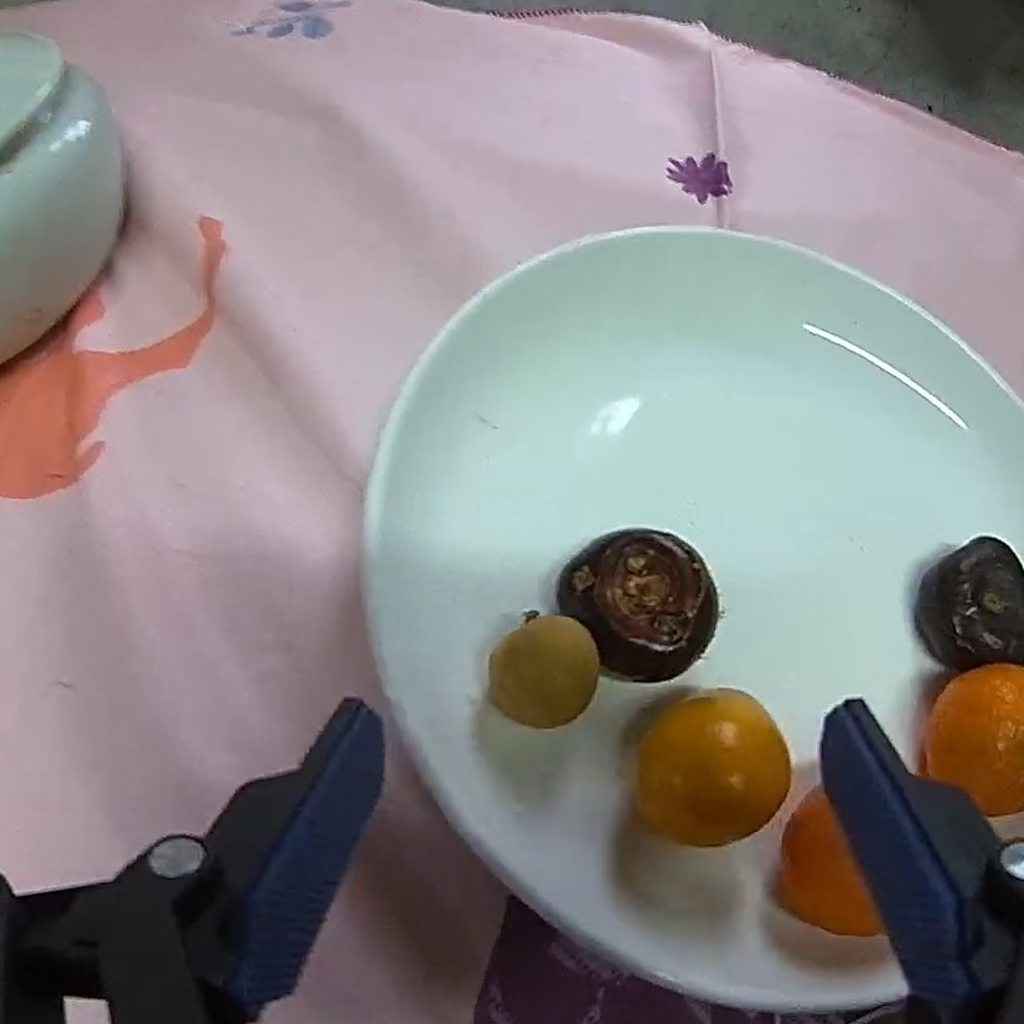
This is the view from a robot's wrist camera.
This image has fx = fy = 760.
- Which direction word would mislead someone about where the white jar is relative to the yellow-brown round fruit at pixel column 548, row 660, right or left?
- Right.
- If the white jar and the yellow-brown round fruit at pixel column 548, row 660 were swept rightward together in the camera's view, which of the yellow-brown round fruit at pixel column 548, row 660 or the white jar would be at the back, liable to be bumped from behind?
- The white jar.
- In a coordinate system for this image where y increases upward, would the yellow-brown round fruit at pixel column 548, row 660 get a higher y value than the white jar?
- No.
